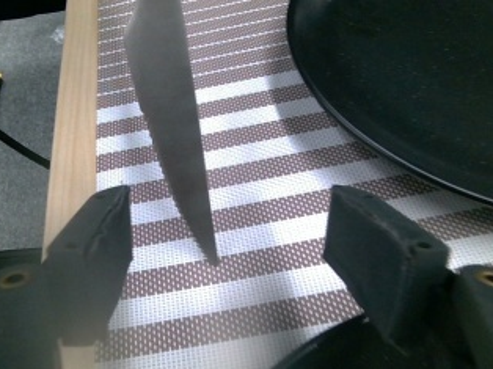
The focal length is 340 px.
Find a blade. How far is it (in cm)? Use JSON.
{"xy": [176, 132], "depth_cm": 11.8}
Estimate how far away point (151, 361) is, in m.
0.13
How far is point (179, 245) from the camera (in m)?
0.15
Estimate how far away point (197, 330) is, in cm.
13.6
